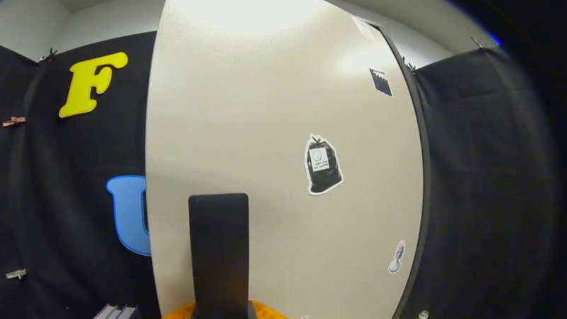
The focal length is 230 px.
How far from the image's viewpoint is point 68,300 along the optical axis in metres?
0.38

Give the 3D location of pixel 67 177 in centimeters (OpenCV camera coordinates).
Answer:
(-66.3, 2.5, 49.5)

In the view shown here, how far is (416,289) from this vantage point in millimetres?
853

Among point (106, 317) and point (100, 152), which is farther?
point (100, 152)

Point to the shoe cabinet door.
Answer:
(277, 153)

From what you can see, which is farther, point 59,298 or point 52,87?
point 52,87

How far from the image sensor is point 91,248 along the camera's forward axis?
484 millimetres

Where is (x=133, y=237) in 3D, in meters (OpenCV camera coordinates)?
(-0.448, 0.258, 0.554)

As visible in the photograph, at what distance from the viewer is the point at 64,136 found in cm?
50.8

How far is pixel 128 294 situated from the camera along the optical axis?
1.641 feet

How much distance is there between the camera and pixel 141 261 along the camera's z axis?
1.801 ft

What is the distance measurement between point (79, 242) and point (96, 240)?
6.6 centimetres

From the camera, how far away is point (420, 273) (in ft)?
2.80

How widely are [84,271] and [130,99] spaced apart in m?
0.67

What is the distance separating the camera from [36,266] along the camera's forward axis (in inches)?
14.02

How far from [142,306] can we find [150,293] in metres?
0.07

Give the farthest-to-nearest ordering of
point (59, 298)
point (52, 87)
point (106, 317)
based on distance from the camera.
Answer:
point (52, 87)
point (59, 298)
point (106, 317)

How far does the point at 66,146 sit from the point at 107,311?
59.9 cm
